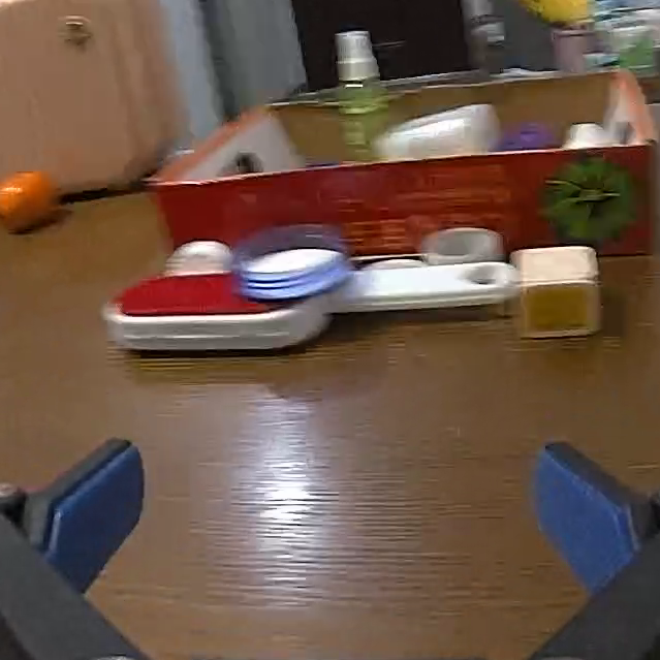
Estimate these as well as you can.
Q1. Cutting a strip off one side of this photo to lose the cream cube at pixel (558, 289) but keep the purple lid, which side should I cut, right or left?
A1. right

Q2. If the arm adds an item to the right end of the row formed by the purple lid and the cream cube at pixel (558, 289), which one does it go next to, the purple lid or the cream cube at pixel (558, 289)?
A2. the cream cube

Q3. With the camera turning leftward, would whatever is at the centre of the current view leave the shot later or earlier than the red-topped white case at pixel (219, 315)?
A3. earlier

